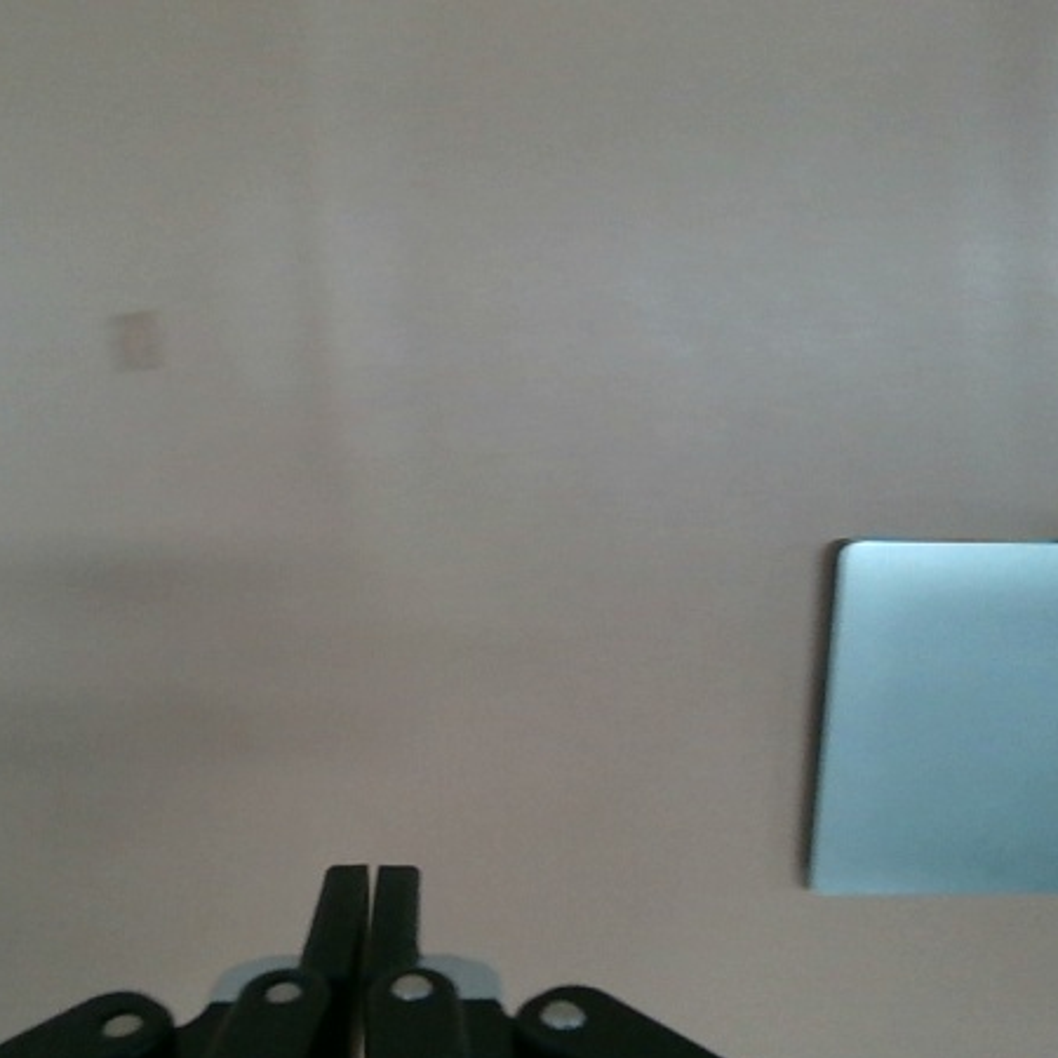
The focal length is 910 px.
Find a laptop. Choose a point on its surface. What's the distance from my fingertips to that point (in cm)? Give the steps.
Where the fingertips would meet: pixel (375, 919), depth ≈ 16.4 cm
Laptop: pixel (998, 741), depth ≈ 52.1 cm
Forward = object depth - fingertip depth = 52.1 - 16.4 = 35.7 cm
Right of the fingertips ≈ 33.6 cm
Down from the fingertips ≈ 3.4 cm
Straight-line distance = √(forward² + right² + down²) = √(35.7² + 33.6² + 3.4²) = 49.1 cm
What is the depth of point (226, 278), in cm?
47.0
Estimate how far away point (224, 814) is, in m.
0.516
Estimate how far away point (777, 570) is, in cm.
50.7
